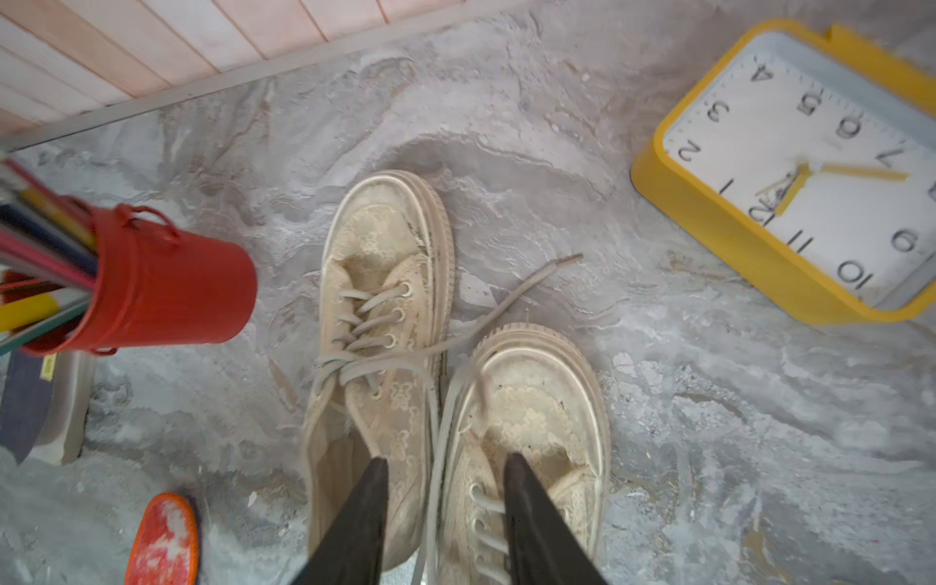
- Robot, how far up or down in your own frame do you need to shift to line up with the yellow clock at column 788, row 161? No need to be exact. Reply in plain English.
- Relative to where the jaws point in the wrist view, the yellow clock at column 788, row 161 is 7 centimeters up.
- Robot, how far up or down in your own frame do you need to shift to line up with the orange-red insole at column 164, row 557? No need to be exact. Reply in plain English.
- Relative to where the jaws point in the wrist view, the orange-red insole at column 164, row 557 is 24 centimeters down.
- Current distance from fingertips to the beige laced shoe at column 388, row 257? No need to be exact. Reply in plain English.
- The distance from the fingertips to the beige laced shoe at column 388, row 257 is 15 centimeters.
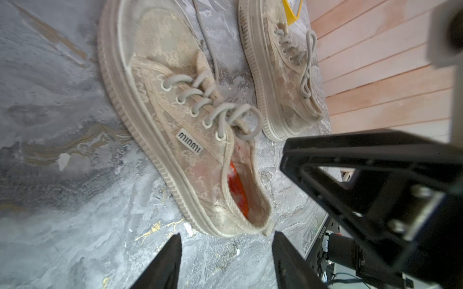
- Robot, how far up or down in your own frame do you need to shift to line up with the shoelace at column 224, row 107? No need to be exact. Reply in plain English.
- Relative to where the jaws point in the wrist view, the shoelace at column 224, row 107 is 5 centimeters up.
- Current distance from fingertips to the shoe at column 291, row 108? No need to be exact. Reply in plain English.
- The distance from the fingertips to the shoe at column 291, row 108 is 21 centimeters.
